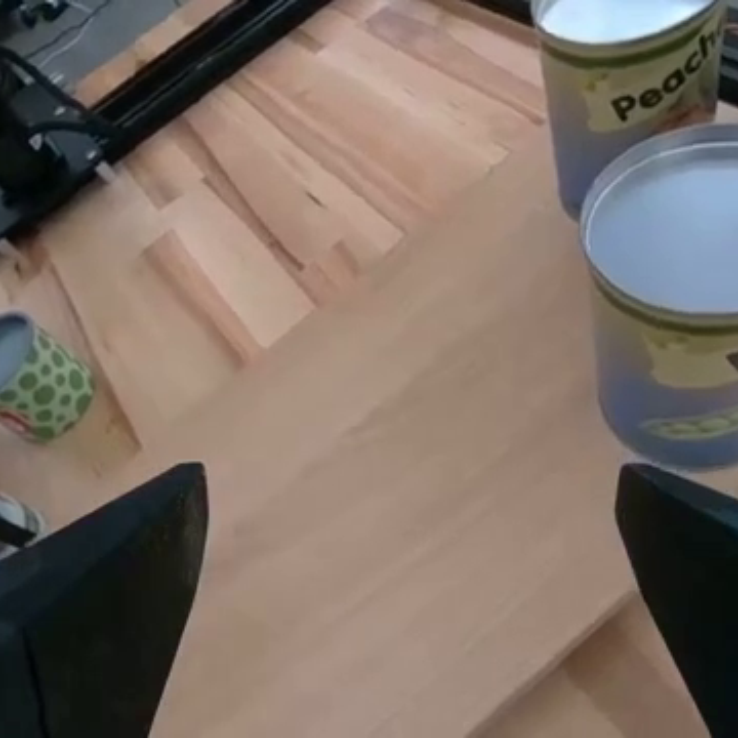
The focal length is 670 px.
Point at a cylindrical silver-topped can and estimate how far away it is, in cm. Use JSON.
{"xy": [632, 52], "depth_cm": 22.8}
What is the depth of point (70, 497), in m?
0.399
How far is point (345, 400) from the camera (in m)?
0.309
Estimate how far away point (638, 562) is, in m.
0.101
